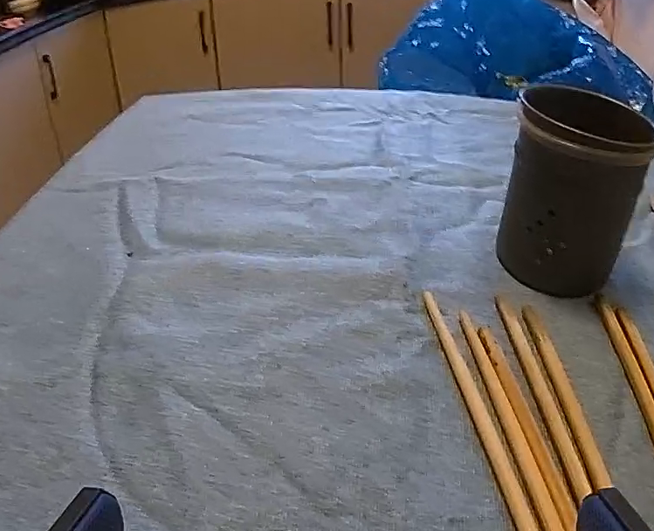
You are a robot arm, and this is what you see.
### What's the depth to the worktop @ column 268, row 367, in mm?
Close to 245 mm.

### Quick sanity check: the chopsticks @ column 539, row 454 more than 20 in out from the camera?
no

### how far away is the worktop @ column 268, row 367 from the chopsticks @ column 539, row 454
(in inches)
It comes to 5.0 in.

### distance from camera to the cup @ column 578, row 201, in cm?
About 25.0 cm from the camera.

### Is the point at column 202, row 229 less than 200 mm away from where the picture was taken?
no

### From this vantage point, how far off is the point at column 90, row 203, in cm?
About 38.7 cm from the camera.

